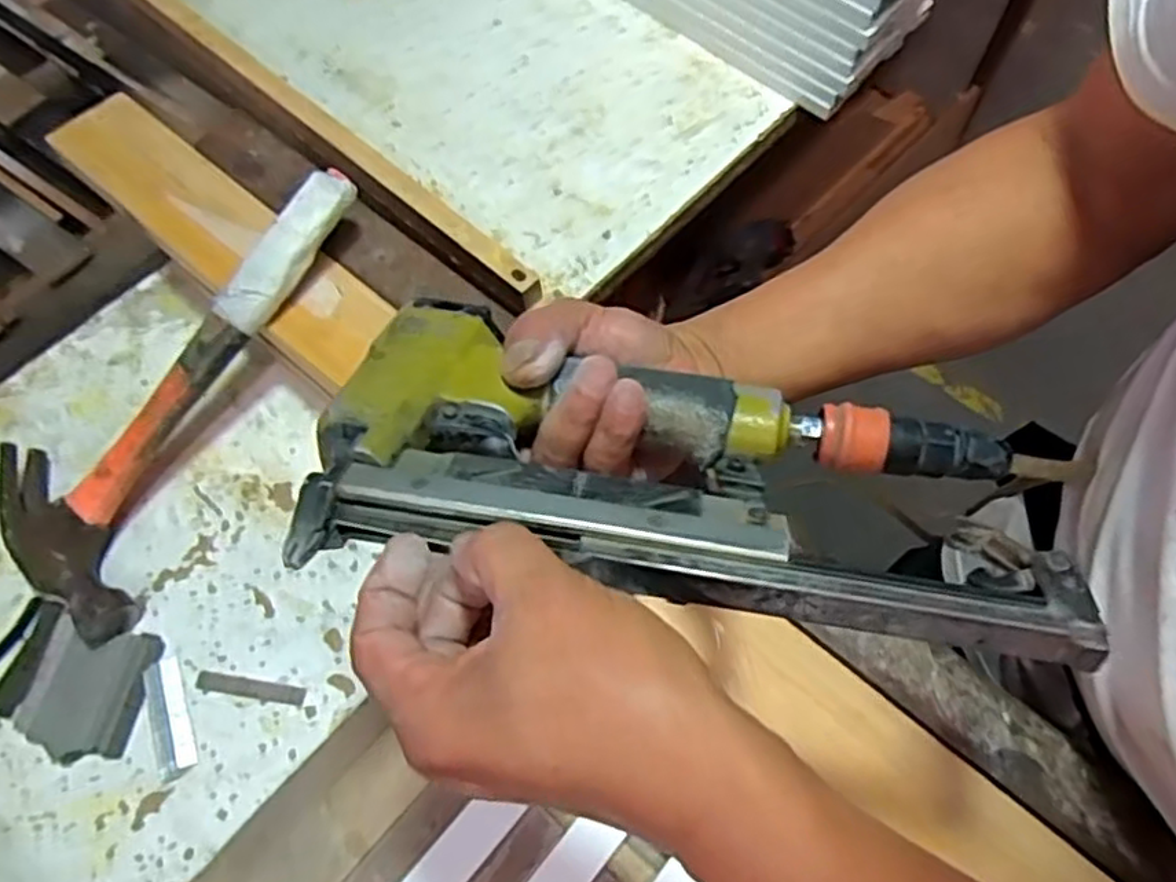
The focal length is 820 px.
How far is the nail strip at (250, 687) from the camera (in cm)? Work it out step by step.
Edges: (195, 679), (304, 698)
Real size ≈ 6.3 cm
Apparent size = √((304 − 195)² + (698 − 679)²) = 111 px
Distance from the camera = focal length × real size / apparent size = 820 × 6.3 / 111 = 46.5 cm
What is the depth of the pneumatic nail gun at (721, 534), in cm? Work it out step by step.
Edges: (302, 482), (1088, 586)
Real size ≈ 29.2 cm
Apparent size = √((1088 − 302)² + (586 − 482)²) = 793 px
Distance from the camera = focal length × real size / apparent size = 820 × 29.2 / 793 = 30.2 cm
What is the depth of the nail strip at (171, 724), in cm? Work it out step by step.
Edges: (157, 660), (181, 774)
Real size ≈ 6.5 cm
Apparent size = √((181 − 157)² + (774 − 660)²) = 116 px
Distance from the camera = focal length × real size / apparent size = 820 × 6.5 / 116 = 45.9 cm
